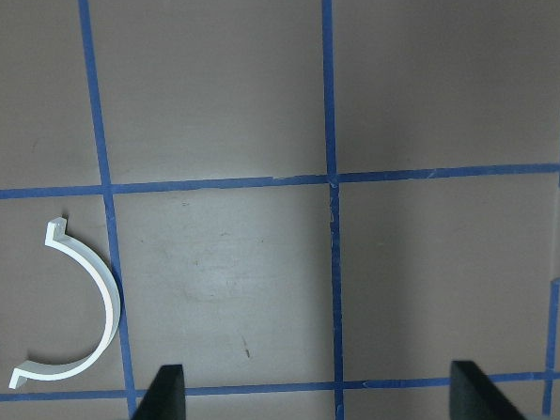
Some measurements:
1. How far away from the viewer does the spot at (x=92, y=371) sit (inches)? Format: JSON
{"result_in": 19.7}
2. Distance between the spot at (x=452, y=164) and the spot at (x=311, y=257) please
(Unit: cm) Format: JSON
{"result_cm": 17.7}
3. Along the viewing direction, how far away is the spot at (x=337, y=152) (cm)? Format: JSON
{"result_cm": 45.4}
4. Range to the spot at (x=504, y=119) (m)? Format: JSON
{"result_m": 0.447}
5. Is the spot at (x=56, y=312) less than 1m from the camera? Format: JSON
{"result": true}
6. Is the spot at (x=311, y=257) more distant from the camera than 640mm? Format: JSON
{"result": false}
